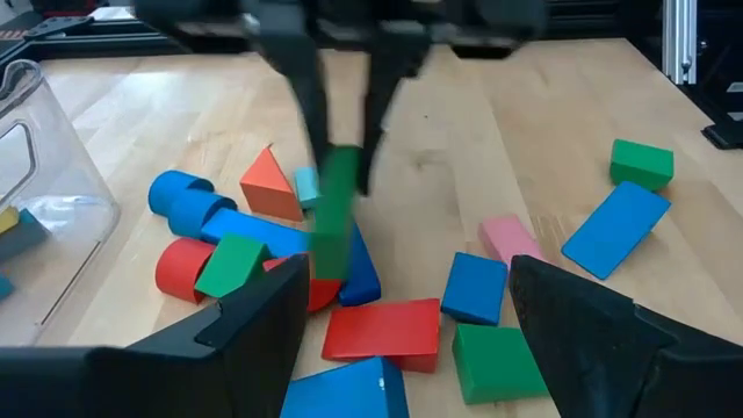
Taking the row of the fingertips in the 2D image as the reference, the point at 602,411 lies below it.
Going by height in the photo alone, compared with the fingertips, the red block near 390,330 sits lower.
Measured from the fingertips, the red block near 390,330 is 8.9cm away.
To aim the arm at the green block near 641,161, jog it 17.6cm to the right and 0.0cm up.
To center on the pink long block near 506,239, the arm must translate right.
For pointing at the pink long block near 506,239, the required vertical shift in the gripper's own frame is down.
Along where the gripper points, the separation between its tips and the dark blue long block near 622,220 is 12.1cm.
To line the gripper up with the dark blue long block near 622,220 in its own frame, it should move 14.4cm to the right and 2.8cm down.
